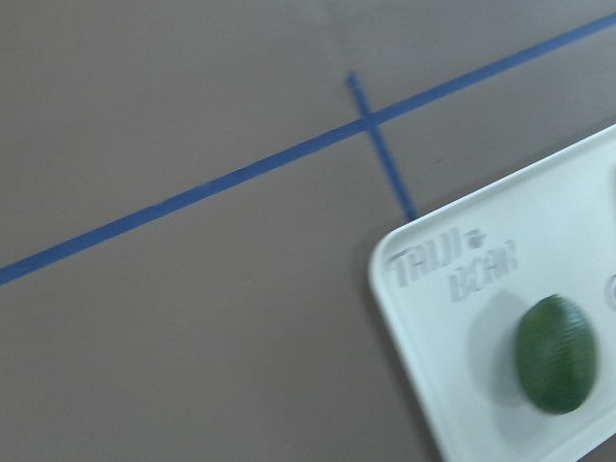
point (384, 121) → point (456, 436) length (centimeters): 24.7
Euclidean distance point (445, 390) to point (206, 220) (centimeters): 21.8
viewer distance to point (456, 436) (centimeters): 36.0
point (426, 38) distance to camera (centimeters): 39.3
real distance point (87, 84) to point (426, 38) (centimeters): 26.2
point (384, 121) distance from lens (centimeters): 37.6
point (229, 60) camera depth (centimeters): 35.2
